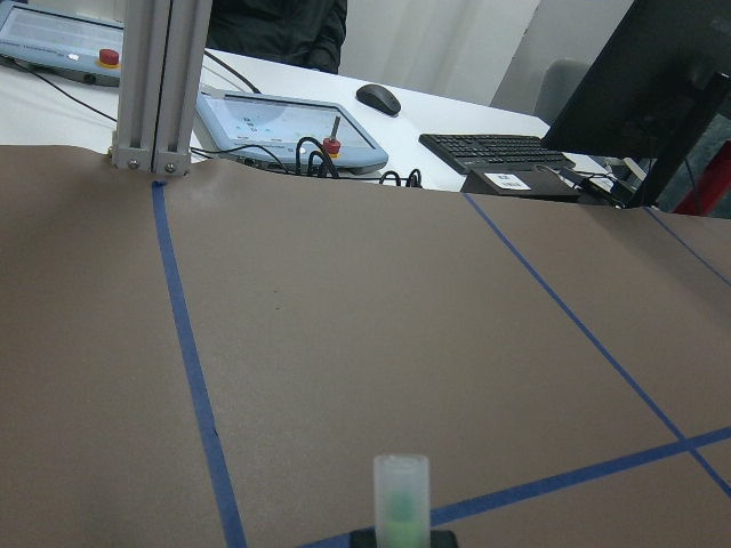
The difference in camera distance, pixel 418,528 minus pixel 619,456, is -277 millimeters.
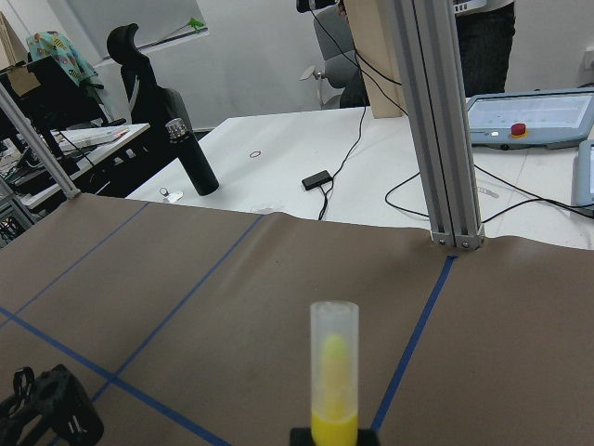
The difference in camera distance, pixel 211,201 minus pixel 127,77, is -1309 millimeters.
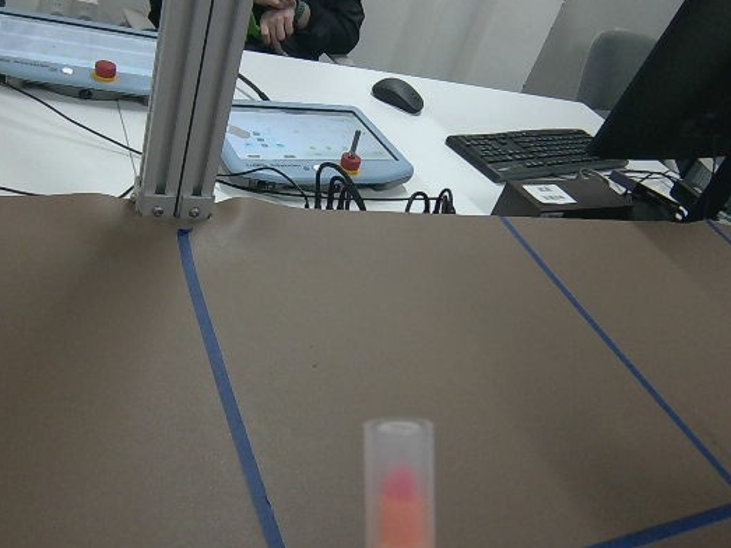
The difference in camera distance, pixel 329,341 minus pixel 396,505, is 387 millimeters.
